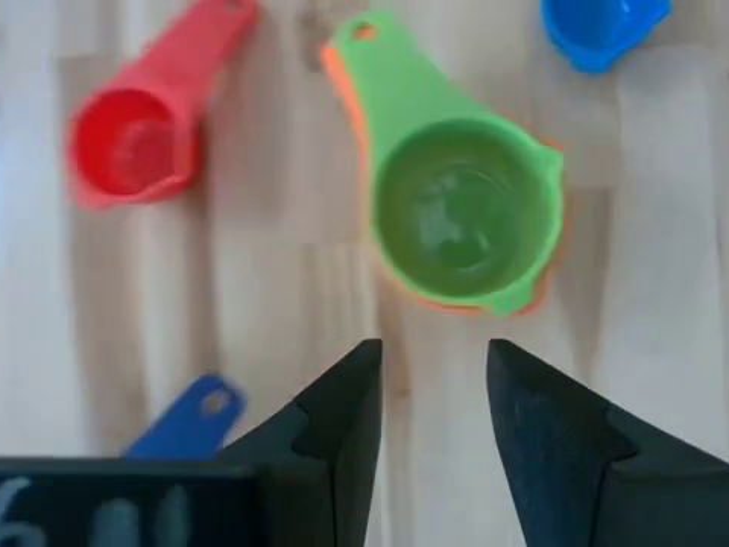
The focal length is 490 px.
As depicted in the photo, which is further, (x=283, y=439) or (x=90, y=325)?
(x=90, y=325)

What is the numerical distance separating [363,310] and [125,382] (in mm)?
143

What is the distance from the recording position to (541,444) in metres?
0.075

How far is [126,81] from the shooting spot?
254 mm

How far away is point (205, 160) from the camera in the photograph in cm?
27.8

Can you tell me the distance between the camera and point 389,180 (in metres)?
0.208

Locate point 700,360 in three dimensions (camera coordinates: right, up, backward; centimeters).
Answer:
(17.3, -4.5, -24.0)

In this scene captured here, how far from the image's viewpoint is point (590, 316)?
0.248 m

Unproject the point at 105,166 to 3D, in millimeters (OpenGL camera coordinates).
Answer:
(-133, 55, -262)

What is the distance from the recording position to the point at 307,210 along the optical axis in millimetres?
270

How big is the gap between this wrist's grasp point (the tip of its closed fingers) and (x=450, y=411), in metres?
0.163

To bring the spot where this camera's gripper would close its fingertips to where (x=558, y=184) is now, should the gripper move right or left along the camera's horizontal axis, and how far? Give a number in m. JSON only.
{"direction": "right", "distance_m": 0.061}

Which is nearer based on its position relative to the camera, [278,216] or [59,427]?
[278,216]

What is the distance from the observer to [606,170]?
24.6 centimetres

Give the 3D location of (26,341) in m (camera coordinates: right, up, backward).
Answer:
(-0.195, -0.039, -0.295)

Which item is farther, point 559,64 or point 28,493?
point 559,64

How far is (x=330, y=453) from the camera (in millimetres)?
60

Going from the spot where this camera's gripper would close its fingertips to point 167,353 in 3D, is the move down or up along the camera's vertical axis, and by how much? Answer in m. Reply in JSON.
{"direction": "down", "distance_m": 0.025}

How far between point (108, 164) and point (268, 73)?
0.316 feet

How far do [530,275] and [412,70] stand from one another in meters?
0.100

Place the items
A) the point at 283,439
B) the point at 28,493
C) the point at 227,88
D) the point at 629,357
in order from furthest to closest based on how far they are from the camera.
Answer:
the point at 227,88
the point at 629,357
the point at 283,439
the point at 28,493

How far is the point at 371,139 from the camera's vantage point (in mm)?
205

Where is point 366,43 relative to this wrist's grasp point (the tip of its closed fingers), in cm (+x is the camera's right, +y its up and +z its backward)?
(-1.6, 12.0, -10.7)

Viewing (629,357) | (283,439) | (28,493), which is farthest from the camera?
(629,357)

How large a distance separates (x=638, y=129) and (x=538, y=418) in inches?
8.81

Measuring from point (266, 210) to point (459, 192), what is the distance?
10.7cm

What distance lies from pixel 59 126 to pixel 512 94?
25.4cm
